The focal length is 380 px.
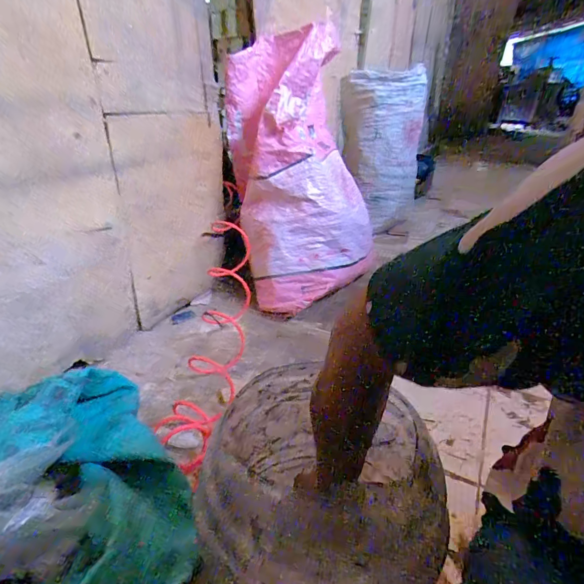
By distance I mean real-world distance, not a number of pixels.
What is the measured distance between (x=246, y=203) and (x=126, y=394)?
605 millimetres

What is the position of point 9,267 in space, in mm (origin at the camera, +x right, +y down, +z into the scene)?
(-499, -44, 668)

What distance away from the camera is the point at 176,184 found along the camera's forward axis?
968mm

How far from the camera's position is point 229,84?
999 millimetres

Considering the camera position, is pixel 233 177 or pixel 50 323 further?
pixel 233 177

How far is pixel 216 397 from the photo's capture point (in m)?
0.81

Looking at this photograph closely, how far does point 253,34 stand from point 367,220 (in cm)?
58.9

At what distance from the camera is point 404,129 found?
1399 millimetres

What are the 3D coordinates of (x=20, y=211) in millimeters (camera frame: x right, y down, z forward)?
(-474, -140, 658)

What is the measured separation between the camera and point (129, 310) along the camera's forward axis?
95.7cm

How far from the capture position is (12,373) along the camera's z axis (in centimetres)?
70.2

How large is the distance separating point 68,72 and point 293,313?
722 millimetres

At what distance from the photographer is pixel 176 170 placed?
0.95 m

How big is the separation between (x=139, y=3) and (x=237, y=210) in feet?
1.81

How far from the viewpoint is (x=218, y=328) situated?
3.394ft

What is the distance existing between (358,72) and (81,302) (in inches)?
44.34

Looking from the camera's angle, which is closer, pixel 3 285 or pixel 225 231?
pixel 3 285

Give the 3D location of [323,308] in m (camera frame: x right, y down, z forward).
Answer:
(0.092, 0.048, 1.113)

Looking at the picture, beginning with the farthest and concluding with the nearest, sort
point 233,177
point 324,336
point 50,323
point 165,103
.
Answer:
point 233,177
point 324,336
point 165,103
point 50,323

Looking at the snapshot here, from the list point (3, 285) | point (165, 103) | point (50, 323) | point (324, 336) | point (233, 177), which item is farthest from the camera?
point (233, 177)

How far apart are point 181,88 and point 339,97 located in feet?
2.17

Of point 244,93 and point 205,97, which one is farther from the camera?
point 244,93

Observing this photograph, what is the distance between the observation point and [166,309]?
1.05 metres
